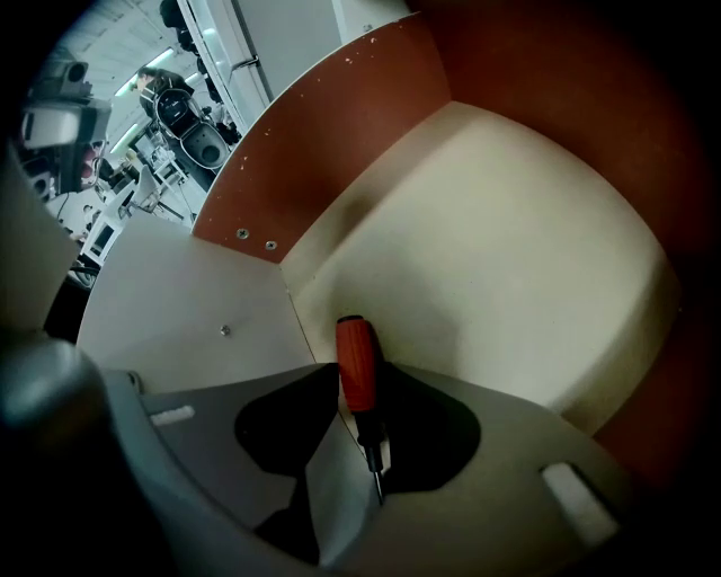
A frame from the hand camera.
- The open drawer at (513, 242) or point (303, 245): which one is nearer the camera?
- The open drawer at (513, 242).
- What distance separates the screwdriver at (357, 375) from the camera?
- Around 3.8 inches.
- Tell me the distance from the viewpoint to point (288, 241).
- Around 6.7 inches.
- what depth is point (356, 162) at
- Around 5.5 inches.
- Ranking point (356, 274) and point (276, 232) by distance from the camera, which comes out farther?
- Point (276, 232).
- Camera distance of point (500, 201)?
- Around 3.5 inches.
- distance from camera to point (382, 287)?
- Around 4.8 inches.
